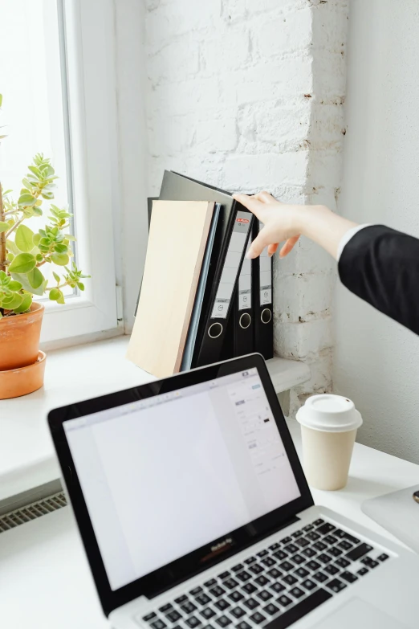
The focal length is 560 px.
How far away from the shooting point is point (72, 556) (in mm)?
748

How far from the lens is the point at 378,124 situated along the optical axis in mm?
1094

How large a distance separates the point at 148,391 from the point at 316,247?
2.02 ft

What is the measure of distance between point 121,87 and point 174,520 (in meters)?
1.07

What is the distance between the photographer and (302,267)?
117 cm

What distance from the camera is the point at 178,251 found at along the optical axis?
1.12m

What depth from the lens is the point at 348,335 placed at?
122 cm

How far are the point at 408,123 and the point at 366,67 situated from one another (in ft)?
0.50

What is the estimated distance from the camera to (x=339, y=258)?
678 mm

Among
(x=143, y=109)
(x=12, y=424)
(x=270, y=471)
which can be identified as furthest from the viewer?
(x=143, y=109)

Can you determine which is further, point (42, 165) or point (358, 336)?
point (358, 336)

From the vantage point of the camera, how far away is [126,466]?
25.2 inches

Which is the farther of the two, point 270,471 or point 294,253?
point 294,253

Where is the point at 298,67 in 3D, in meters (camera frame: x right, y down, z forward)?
(0.17, -0.47, 1.08)

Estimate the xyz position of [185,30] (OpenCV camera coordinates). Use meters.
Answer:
(-0.06, -0.64, 1.27)

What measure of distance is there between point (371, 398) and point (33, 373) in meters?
0.69

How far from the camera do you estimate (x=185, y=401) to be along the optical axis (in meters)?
0.71

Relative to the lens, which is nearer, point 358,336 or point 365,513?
point 365,513

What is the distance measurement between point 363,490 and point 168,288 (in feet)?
1.73

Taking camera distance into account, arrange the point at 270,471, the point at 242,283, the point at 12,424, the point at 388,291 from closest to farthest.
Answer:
the point at 388,291, the point at 270,471, the point at 12,424, the point at 242,283

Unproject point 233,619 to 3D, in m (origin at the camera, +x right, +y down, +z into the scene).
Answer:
(0.02, 0.31, 0.57)

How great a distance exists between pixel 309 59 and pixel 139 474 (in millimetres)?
823

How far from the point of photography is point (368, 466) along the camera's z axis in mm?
956
